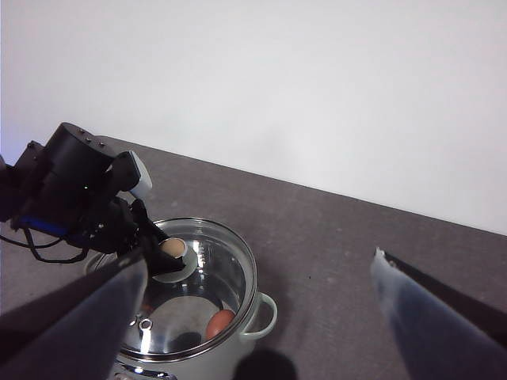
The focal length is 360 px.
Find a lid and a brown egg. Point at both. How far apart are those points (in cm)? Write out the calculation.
Lid: at (166, 332), depth ≈ 56.8 cm
Brown egg: at (223, 318), depth ≈ 52.5 cm
Offset in the image plane ≈ 10.0 cm
Depth offset = 56.8 - 52.5 = 4.3 cm
Distance = sqrt(offset in the image plane^2 + depth offset^2) = sqrt(10.0^2 + 4.3^2) = 10.9 cm
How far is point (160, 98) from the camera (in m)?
0.967
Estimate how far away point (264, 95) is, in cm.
84.9
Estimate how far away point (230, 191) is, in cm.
91.1
